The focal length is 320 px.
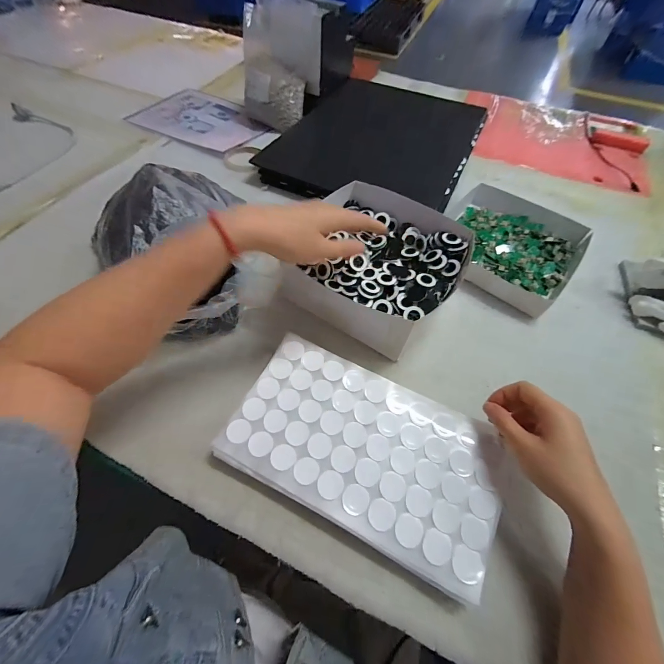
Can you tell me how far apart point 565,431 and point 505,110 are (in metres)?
0.89

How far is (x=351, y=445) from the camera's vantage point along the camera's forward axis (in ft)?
1.15

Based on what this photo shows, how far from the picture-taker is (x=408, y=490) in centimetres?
32.9

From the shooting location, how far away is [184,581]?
0.30 metres

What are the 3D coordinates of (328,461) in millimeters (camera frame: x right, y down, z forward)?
(-4, 140, 342)

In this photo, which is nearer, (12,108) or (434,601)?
(434,601)

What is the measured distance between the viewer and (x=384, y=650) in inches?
16.59

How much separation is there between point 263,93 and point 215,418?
0.70m

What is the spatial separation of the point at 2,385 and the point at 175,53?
1181 millimetres

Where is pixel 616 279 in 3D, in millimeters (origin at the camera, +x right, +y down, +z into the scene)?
(482, -90, 536)

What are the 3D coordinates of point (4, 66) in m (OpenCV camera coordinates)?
(-0.815, -0.661, 0.788)

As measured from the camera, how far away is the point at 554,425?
0.29 metres

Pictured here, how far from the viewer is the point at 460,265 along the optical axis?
0.45 metres

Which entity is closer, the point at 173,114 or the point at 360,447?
the point at 360,447

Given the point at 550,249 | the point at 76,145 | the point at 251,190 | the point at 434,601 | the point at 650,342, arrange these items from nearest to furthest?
1. the point at 434,601
2. the point at 650,342
3. the point at 550,249
4. the point at 251,190
5. the point at 76,145

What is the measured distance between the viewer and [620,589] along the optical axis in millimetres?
247

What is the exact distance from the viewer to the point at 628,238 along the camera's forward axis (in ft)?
1.86

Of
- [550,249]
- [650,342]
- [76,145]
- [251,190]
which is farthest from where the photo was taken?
[76,145]

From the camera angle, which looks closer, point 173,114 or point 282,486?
point 282,486

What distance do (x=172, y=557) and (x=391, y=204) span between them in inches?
21.03

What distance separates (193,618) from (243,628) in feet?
0.20

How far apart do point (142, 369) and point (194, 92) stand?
0.84 metres

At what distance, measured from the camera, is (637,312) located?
47.5 centimetres
